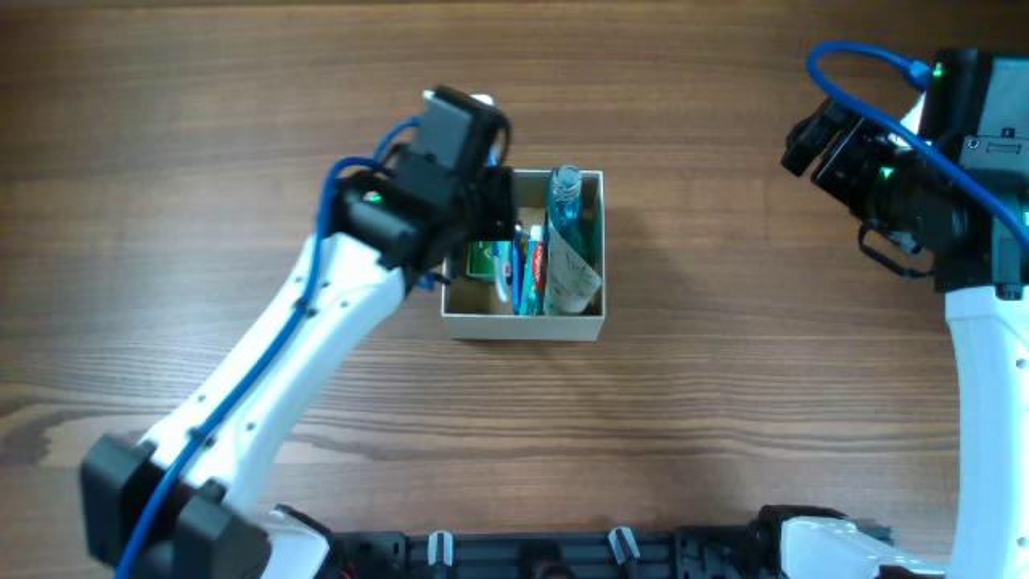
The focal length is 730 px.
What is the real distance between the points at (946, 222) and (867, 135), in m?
0.170
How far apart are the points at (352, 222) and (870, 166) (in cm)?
38.3
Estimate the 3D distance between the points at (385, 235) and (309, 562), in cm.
33.7
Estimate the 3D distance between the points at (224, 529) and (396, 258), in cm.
18.8
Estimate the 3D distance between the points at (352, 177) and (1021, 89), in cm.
41.7
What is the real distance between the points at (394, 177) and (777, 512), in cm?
47.4
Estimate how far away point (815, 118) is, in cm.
57.7
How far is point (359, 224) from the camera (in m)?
0.484
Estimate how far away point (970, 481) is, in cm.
41.9
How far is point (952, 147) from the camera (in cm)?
46.2
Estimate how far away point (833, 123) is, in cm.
57.7
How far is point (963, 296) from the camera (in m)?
0.420
